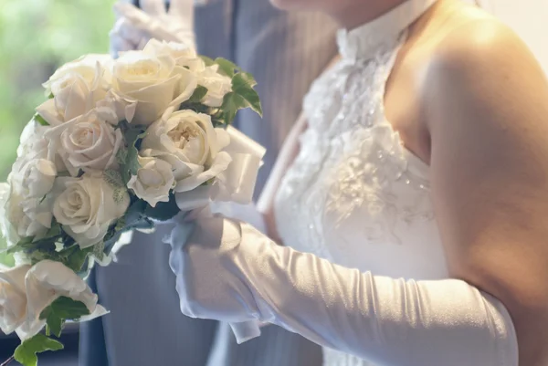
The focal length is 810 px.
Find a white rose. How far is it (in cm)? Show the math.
Position in the image: (50, 290)
Edges: (15, 329), (84, 281)
Size in the image = √((84 - 15)² + (329 - 281)²) = 84 px
Real size ≈ 7.5 cm
Depth = focal length · real size / size in the image = 810 · 7.5 / 84 = 72.3 cm
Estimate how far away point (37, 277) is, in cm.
72.2
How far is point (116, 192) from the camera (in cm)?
73.1
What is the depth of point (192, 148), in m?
0.737
